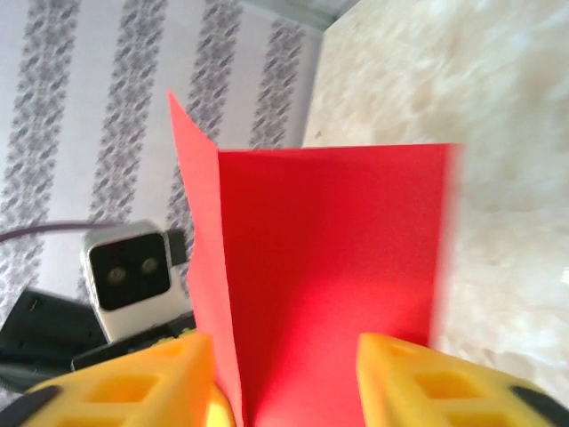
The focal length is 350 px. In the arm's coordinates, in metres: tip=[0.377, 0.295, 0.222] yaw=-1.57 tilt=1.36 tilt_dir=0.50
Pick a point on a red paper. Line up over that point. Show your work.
Red paper: at (316, 246)
Where the gripper would land: (309, 351)
Offset right in the picture ~ 0.019 m
Offset up in the picture ~ 0.022 m
Picture right, in the arm's axes = (cos(yaw), sin(yaw)) = (cos(-1.57), sin(-1.57)) = (0.001, -1.000)
Picture up, in the arm's axes = (-sin(yaw), cos(yaw)) = (1.000, 0.001)
Move = offset right * picture right + offset up * picture up = 0.019 * (0.001, -1.000) + 0.022 * (1.000, 0.001) = (0.022, -0.019) m
New position = tip + move = (0.377, 0.295) + (0.022, -0.019) = (0.399, 0.276) m
Length of the move = sqrt(0.022**2 + (-0.019)**2) = 0.029 m
Lined up before the move (within 0.02 m)? 0.029 >= 0.02, so no
